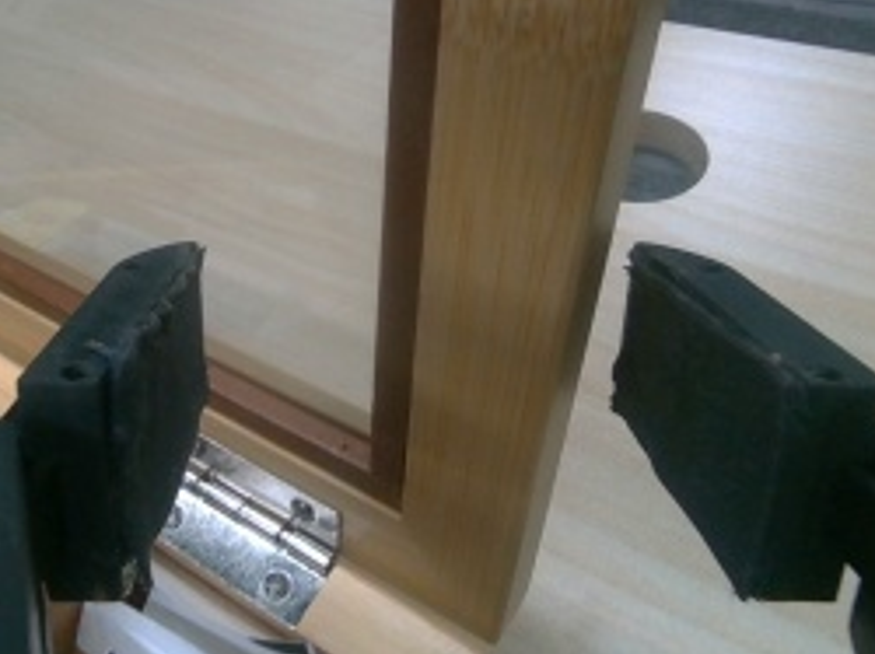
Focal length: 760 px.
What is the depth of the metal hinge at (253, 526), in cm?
12.8
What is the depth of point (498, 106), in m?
0.076
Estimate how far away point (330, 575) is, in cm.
12.2
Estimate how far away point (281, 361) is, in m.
0.123
